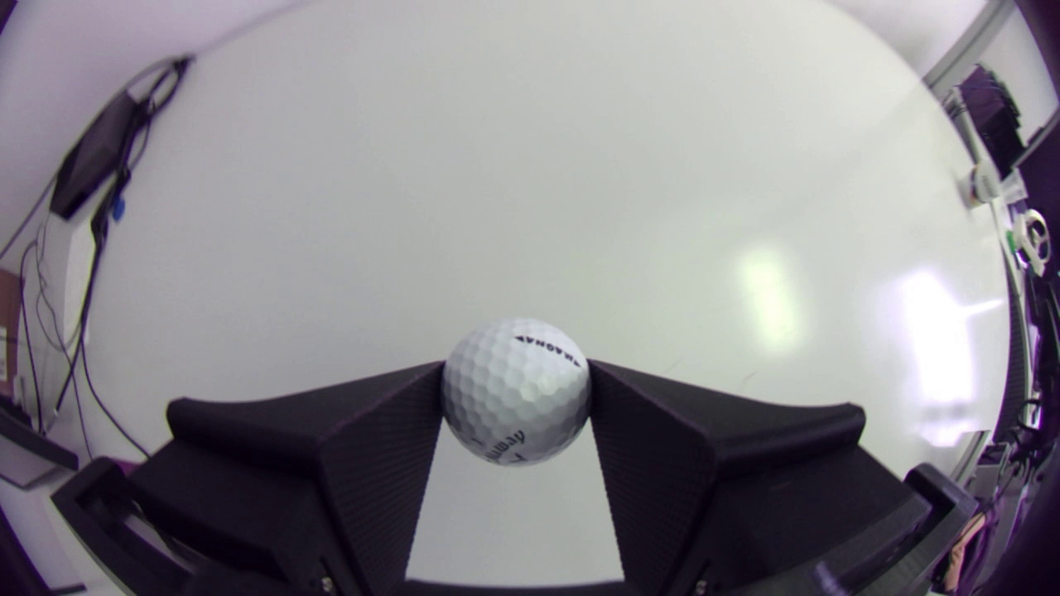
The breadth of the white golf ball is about 5 cm.
